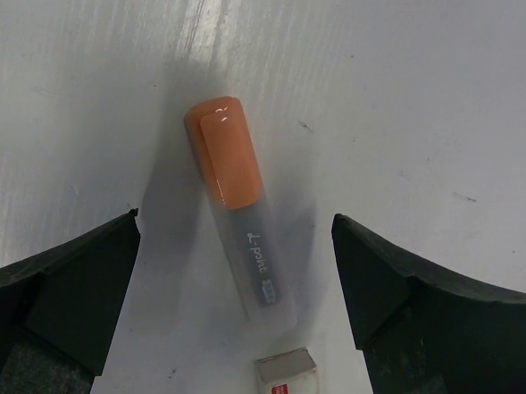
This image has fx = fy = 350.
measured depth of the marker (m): 0.15
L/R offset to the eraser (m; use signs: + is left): -0.03
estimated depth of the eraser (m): 0.18
